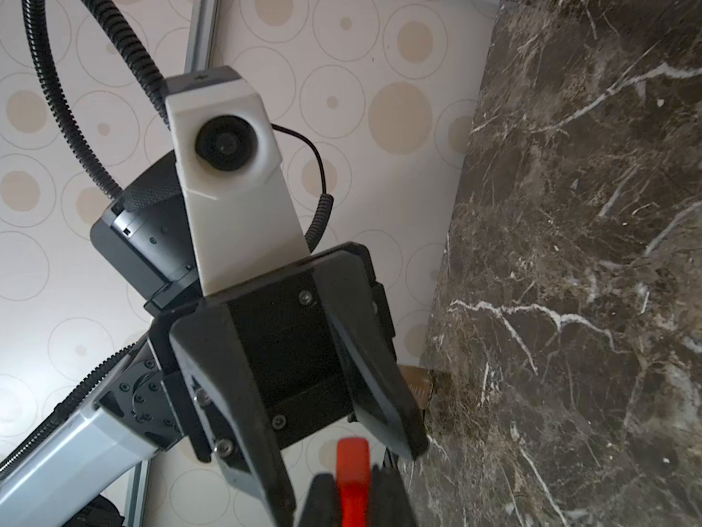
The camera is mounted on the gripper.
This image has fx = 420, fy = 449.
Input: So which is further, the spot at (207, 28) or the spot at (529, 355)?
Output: The spot at (207, 28)
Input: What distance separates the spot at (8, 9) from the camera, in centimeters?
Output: 59.3 cm
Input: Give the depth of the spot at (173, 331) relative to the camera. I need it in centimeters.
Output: 15.2 cm
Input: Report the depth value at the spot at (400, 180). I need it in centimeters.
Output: 68.1 cm
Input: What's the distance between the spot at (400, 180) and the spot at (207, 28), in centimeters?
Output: 35.4 cm
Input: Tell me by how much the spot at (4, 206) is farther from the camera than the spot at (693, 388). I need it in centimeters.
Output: 43.4 cm
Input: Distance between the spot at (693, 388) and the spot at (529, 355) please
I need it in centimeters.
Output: 15.1 cm
